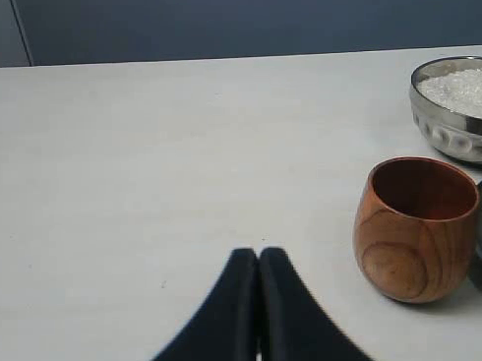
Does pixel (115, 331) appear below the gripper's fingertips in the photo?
yes
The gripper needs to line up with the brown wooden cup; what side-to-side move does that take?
right by 84 mm
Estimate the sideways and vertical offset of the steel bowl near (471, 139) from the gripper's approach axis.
right by 181 mm, down by 57 mm
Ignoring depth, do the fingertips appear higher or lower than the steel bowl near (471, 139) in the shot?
lower
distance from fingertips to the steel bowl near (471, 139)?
342 mm
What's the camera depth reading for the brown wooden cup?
286 mm
